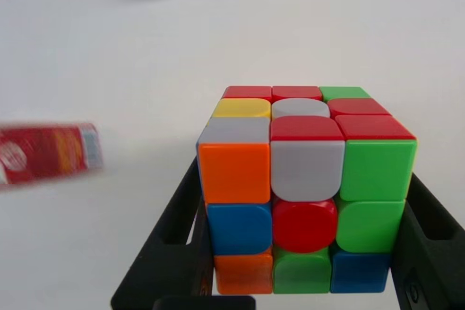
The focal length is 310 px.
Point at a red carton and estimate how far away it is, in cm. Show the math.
Pixel: (18, 154)
Edges: (27, 125), (35, 180)
Span in pixels = √((35 − 27)² + (180 − 125)²) = 56 px
Physical span ≈ 3.2 cm
Depth = focal length × physical span ÷ span in pixels = 310 × 3.2 ÷ 56 = 17.7 cm
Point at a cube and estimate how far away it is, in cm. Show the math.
Pixel: (301, 269)
Edges: (273, 270), (331, 270)
Span in pixels = 331 − 273 = 58 px
Physical span ≈ 1.9 cm
Depth = focal length × physical span ÷ span in pixels = 310 × 1.9 ÷ 58 = 10.2 cm
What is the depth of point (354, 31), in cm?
23.3
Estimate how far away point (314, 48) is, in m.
0.234
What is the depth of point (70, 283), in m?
0.255
